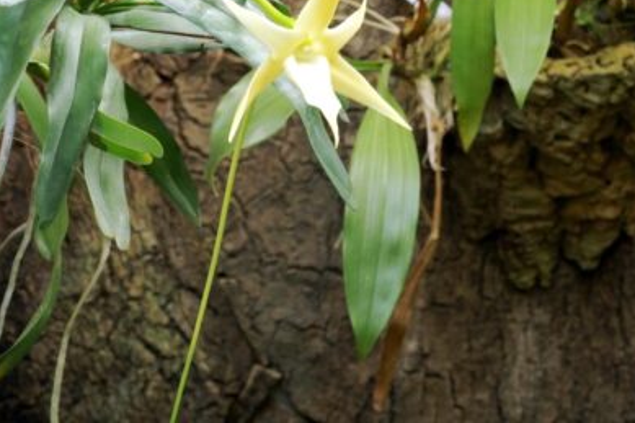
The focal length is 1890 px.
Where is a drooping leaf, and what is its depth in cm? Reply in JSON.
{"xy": [379, 224], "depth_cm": 130.6}
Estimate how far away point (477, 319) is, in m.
1.57
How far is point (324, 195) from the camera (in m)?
1.57
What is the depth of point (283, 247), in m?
1.56
